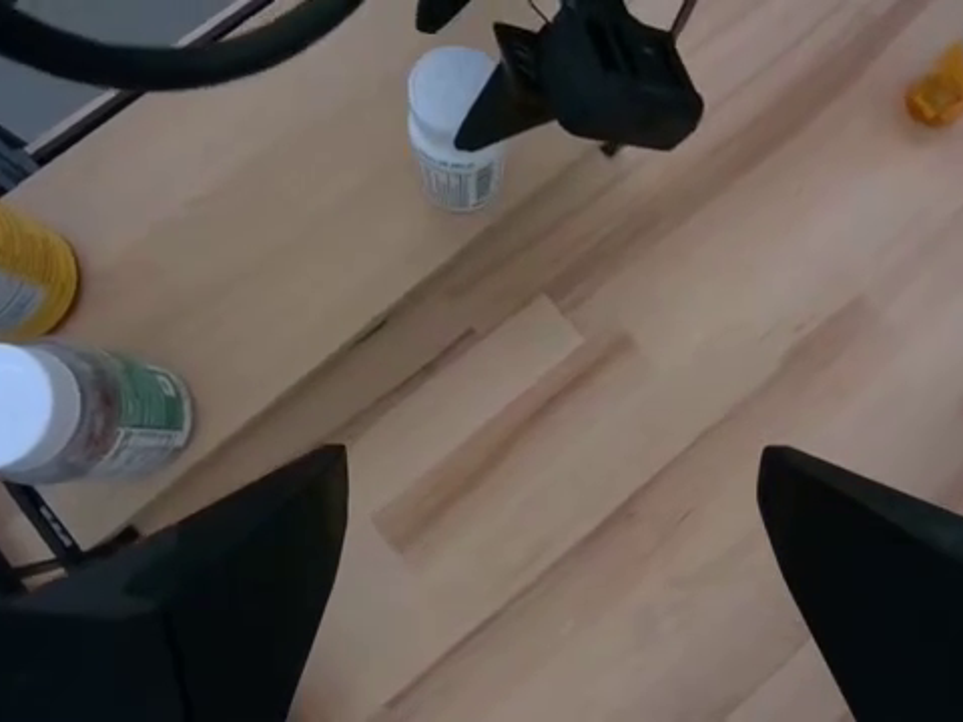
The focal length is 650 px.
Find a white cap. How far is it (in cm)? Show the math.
Location: (3, 398)
Edge pixels: (2, 343), (2, 470)
Span in the image = 470 - 343 = 127 px
Real span ≈ 5.0 cm
Distance from the camera = focal length × real span / span in the image = 650 × 5.0 / 127 = 25.6 cm
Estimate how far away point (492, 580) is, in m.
0.403
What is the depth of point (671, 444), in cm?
41.7
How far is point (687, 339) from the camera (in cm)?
42.6
